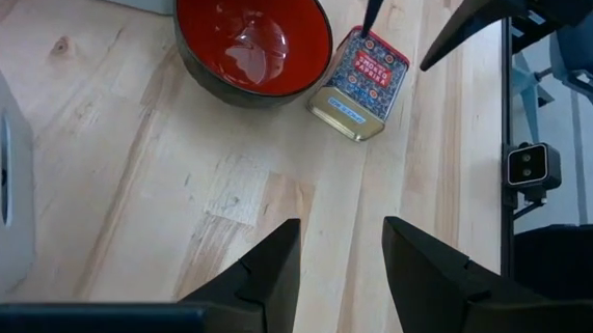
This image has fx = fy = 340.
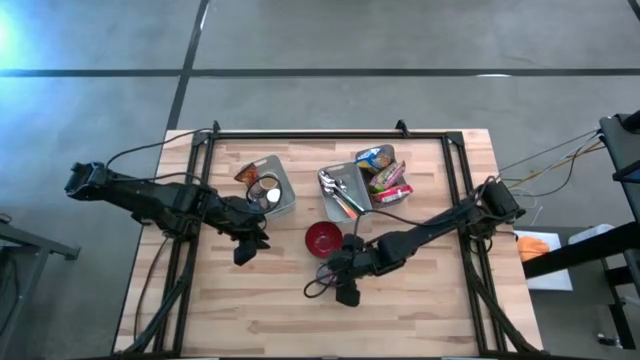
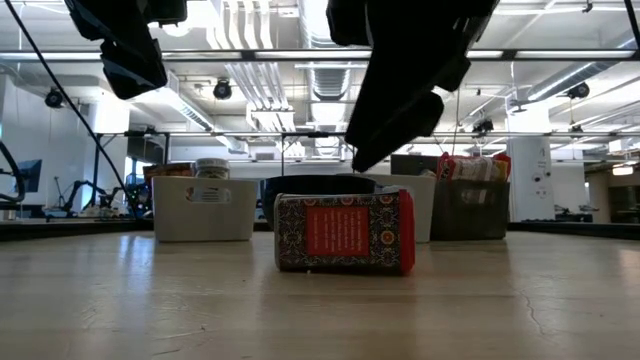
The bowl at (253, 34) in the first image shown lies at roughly 274 millimeters from the camera.
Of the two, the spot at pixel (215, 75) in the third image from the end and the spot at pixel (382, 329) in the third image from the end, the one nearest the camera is the spot at pixel (215, 75) in the third image from the end.
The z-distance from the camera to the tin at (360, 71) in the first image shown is 291 millimeters.
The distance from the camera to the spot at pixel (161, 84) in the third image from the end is 269 millimeters.
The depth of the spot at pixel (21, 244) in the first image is 186 millimeters.
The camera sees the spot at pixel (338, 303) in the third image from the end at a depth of 274 millimeters.
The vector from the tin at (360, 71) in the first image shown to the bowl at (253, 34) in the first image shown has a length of 95 millimeters.
